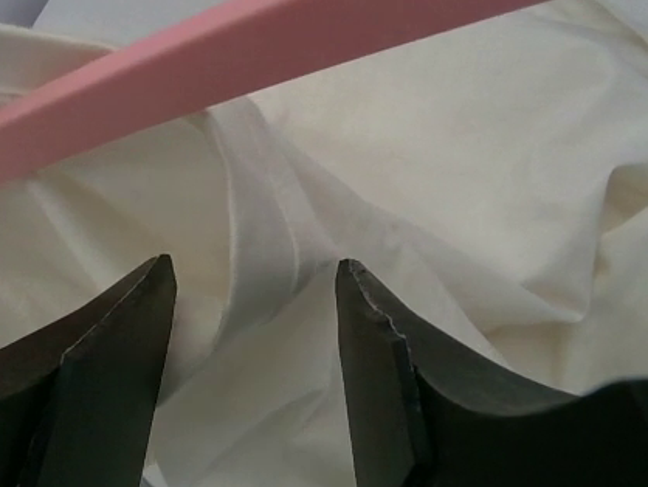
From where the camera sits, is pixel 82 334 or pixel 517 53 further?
pixel 517 53

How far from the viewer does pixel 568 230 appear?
248mm

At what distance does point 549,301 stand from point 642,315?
4.0 cm

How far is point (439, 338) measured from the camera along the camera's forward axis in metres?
0.101

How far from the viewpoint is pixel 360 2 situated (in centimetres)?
9.4

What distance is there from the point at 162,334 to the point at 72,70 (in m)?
0.064

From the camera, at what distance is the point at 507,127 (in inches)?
10.98

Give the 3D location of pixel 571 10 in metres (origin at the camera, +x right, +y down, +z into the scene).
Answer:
(0.110, -0.104, 0.272)

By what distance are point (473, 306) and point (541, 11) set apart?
0.140 m

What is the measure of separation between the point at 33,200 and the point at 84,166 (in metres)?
0.018

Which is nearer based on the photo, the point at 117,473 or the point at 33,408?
the point at 33,408

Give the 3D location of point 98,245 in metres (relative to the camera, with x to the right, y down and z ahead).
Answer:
(-0.063, 0.001, 0.165)

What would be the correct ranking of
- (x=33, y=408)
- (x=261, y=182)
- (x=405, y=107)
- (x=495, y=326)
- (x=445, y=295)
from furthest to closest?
(x=405, y=107), (x=495, y=326), (x=445, y=295), (x=261, y=182), (x=33, y=408)

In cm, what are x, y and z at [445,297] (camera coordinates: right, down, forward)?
(4.1, 1.8, 21.3)

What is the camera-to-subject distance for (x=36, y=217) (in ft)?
0.532

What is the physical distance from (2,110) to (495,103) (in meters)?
0.217

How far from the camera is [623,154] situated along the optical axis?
0.799 ft

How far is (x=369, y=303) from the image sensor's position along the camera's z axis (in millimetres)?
117

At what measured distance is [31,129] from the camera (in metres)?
0.130

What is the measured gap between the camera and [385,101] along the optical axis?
12.64 inches

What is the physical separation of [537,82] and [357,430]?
0.205 m

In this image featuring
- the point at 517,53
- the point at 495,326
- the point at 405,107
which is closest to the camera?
the point at 495,326

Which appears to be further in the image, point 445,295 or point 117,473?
point 445,295
